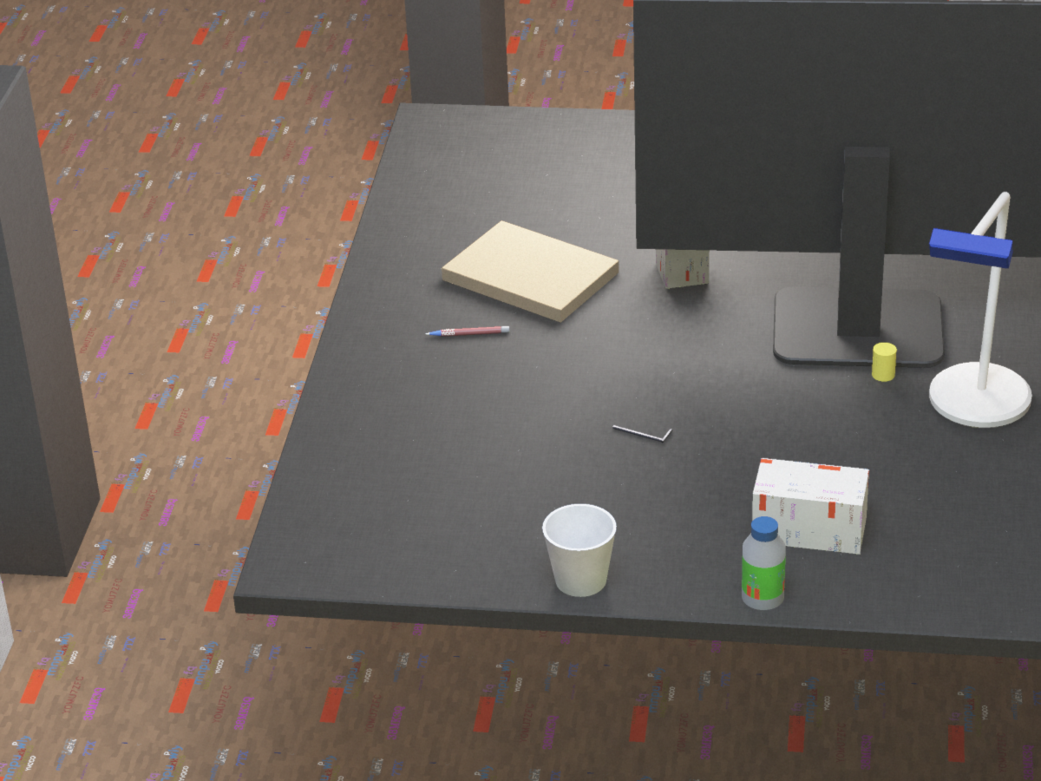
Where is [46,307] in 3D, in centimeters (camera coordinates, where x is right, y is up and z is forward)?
(-73.3, 12.8, 388.4)

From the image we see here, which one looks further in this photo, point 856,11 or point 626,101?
point 626,101

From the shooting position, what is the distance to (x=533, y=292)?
336.0 cm

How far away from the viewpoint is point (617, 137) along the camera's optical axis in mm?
3723

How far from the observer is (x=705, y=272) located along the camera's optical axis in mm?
3385

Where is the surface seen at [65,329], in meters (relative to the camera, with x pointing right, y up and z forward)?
(-0.722, 0.097, 3.984)

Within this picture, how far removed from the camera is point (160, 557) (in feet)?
13.42

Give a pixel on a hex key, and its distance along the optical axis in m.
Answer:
[644, 435], 3.122 m

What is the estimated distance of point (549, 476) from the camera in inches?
120.75

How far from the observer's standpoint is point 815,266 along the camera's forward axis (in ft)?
11.23

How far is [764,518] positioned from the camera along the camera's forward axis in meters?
2.82

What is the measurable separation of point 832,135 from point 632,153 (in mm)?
603

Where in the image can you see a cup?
(579, 548)

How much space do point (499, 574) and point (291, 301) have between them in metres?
1.85

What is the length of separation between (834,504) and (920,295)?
0.54 metres

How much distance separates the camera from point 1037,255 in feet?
10.49

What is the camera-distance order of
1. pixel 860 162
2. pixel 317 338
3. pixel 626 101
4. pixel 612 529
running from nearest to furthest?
1. pixel 612 529
2. pixel 860 162
3. pixel 317 338
4. pixel 626 101

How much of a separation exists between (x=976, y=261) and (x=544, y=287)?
2.337ft
